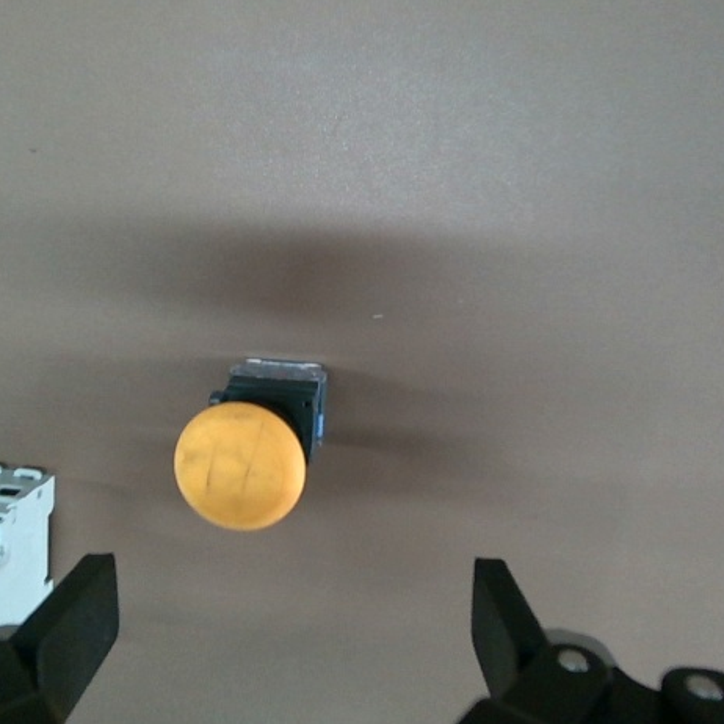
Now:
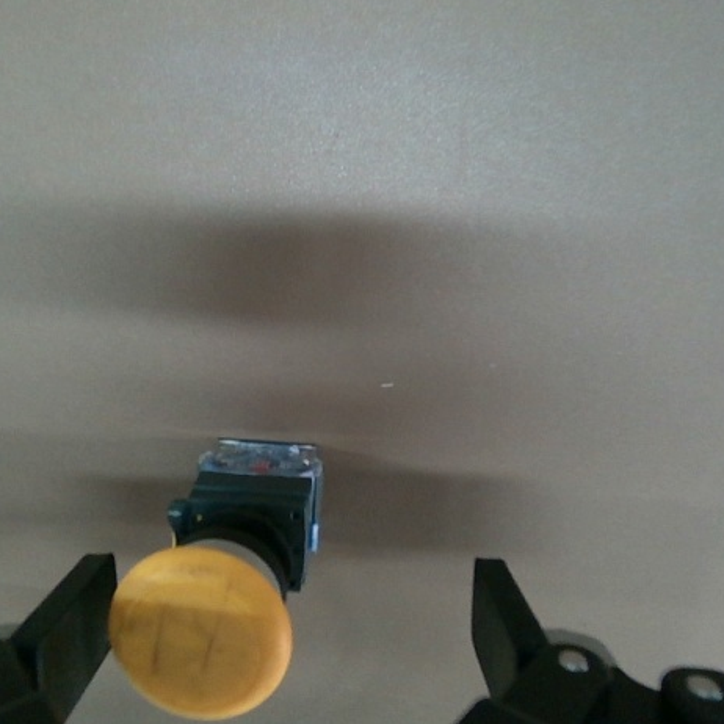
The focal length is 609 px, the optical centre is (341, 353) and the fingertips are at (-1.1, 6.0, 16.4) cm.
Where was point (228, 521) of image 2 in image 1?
[256, 400]
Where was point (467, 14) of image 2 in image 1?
[441, 27]
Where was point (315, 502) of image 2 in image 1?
[321, 398]
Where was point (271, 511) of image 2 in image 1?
[288, 399]
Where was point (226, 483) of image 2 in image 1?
[253, 382]
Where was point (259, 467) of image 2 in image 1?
[277, 375]
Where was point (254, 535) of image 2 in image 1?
[277, 408]
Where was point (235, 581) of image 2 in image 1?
[266, 423]
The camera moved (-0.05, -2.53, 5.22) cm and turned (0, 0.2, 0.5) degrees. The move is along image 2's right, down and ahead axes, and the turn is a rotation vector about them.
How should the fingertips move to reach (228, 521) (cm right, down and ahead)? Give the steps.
Match in image 1: (256, 400)
Lens distortion: small
With the camera's turn undone = (256, 400) rotated by (0, -0.2, -0.5) degrees = (254, 401)
Parallax in y = 401 - 521 = -120 px
Pixels from centre = 401 - 353 = 48 px
Depth = (focal length * move down - pixels from centre * move ahead) / parallax = (609 * (-2.53) - 48 * 5.22) / (-120) = (-1540.77 - 250.56) / (-120) = -1791.33 / (-120) = 14.9 cm
Right of the camera = (x - centre x) * depth / focal length = (228 - 341) * 14.9 / 609 = -2.8 cm
Down from the camera = (y - centre y) * depth / focal length = (521 - 353) * 14.9 / 609 = 4.1 cm
Offset = (right, down, depth) - fingertips = (-2.8, 4.1, 14.9) - (-1.1, 6.0, 16.4) = (-1.7, -1.9, -1.5) cm
If I closed now, would that point be between the fingertips? no
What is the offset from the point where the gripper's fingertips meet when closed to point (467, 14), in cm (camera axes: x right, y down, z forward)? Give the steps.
Match in image 1: (441, 27)
Lens distortion: small
With the camera's turn undone = (441, 27) rotated by (0, -0.2, -0.5) degrees = (436, 26)
Parallax in x = 436 - 467 = -31 px
Pixels from centre = 436 - 341 = 95 px
Depth = (focal length * move right - pixels from centre * move ahead) / parallax = (609 * (-0.05) - 95 * 5.22) / (-31) = (-30.45 - 495.9) / (-31) = -526.35 / (-31) = 17.0 cm
Right of the camera ≈ 3.6 cm
Down from the camera ≈ -9.6 cm
Offset = (right, down, depth) - fingertips = (3.6, -9.6, 17.0) - (-1.1, 6.0, 16.4) = (4.7, -15.6, 0.6) cm
If I closed now, would that point be between the fingertips? no
